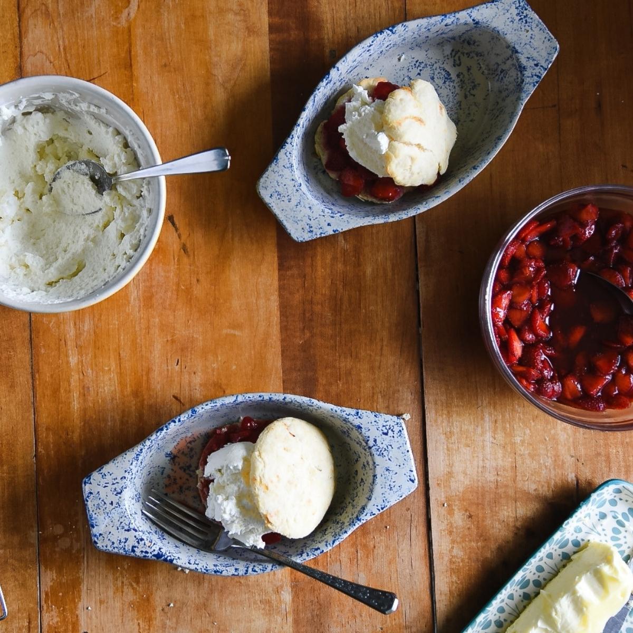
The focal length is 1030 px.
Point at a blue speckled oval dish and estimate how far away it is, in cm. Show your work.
Position in the image: (177, 464)
Edge pixels: (86, 504), (410, 453)
Apparent size = √((410 - 86)² + (504 - 453)²) = 328 px
Actual size ≈ 21.8 cm
Depth = focal length · actual size / apparent size = 1030 · 21.8 / 328 = 68.5 cm
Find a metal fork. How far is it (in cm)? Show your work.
Position in the image: (221, 542)
Edge pixels: (143, 506), (396, 606)
Apparent size = √((396 - 143)² + (606 - 506)²) = 272 px
Actual size ≈ 18.6 cm
Depth = focal length · actual size / apparent size = 1030 · 18.6 / 272 = 70.4 cm
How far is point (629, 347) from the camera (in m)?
0.713
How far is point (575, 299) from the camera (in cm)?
72.1
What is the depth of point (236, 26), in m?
0.725
